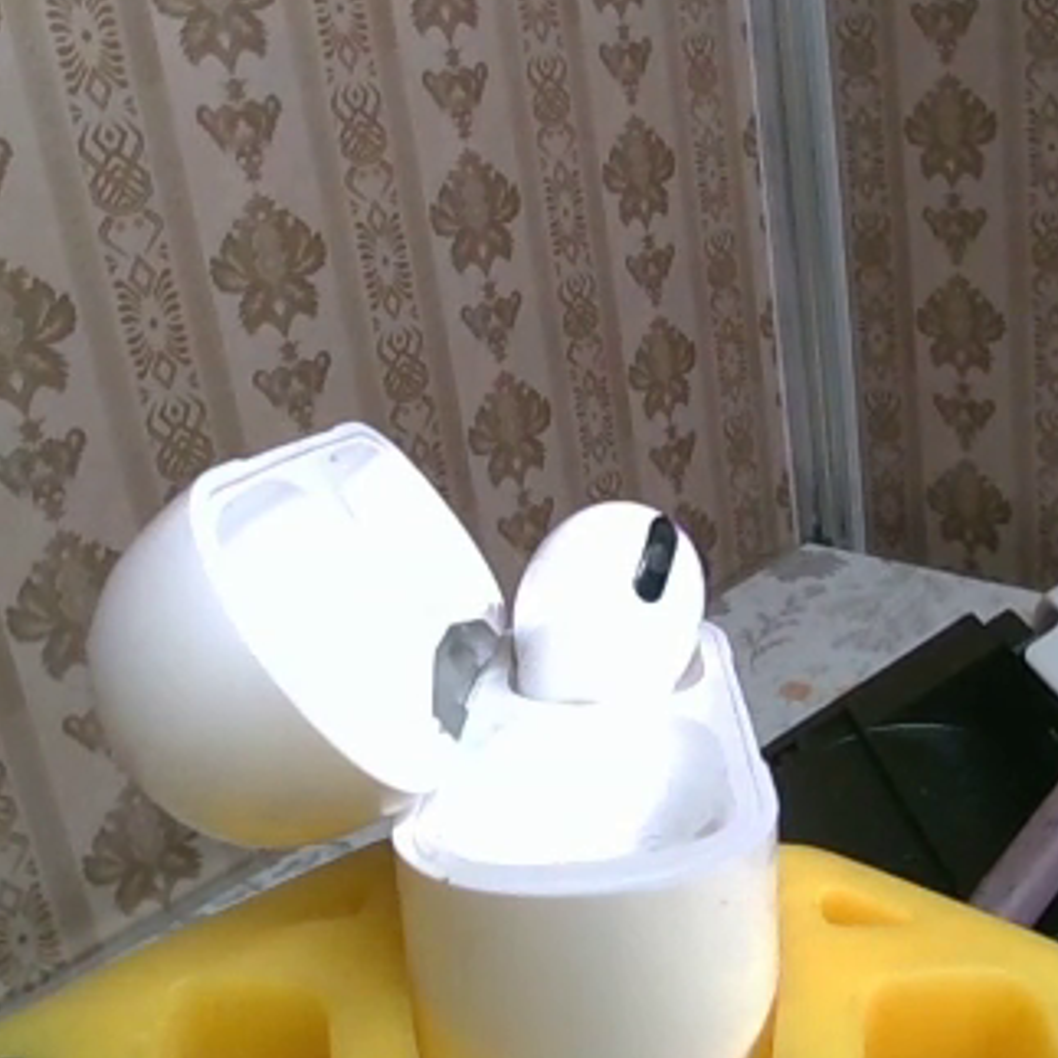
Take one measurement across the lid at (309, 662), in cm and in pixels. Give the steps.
Physical size ≈ 2.0 cm
Edges: (174, 505), (422, 793)
Size in pixels = √((422 − 174)² + (793 − 505)²) = 380 px
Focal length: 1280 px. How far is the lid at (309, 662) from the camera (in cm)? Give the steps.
Depth = focal length × physical size / size in pixels = 1280 × 2.0 / 380 = 6.7 cm
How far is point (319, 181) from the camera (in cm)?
68.2
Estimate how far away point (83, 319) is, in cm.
60.3
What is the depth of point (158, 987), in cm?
6.8
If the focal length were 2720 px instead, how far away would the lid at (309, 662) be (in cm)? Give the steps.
Depth = focal length × physical size / size in pixels = 2720 × 2.0 / 380 = 14.3 cm
